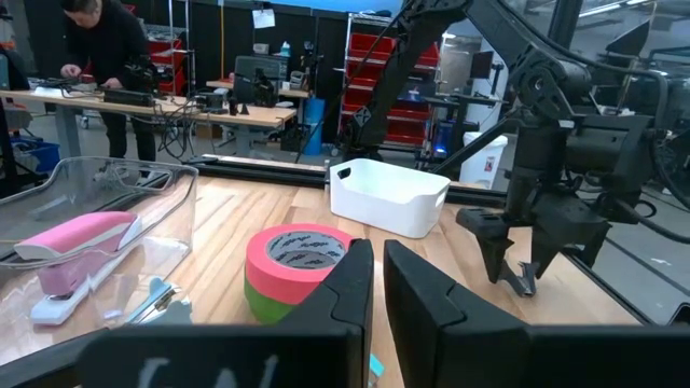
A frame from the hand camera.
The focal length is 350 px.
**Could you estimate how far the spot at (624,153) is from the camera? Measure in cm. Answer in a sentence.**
The spot at (624,153) has a depth from the camera of 34 centimetres.

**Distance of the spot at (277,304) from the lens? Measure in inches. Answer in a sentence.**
Relative to the camera, the spot at (277,304) sits at a depth of 12 inches.

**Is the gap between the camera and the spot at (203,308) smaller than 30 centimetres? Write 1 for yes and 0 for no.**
0

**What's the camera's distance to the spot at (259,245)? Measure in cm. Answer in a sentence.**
The estimated depth of the spot at (259,245) from the camera is 35 centimetres.

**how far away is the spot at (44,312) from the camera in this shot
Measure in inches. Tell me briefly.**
The depth of the spot at (44,312) is 12 inches.

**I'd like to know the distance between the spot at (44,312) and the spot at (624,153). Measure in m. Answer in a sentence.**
The spot at (624,153) lies at a distance from the spot at (44,312) of about 0.57 metres.

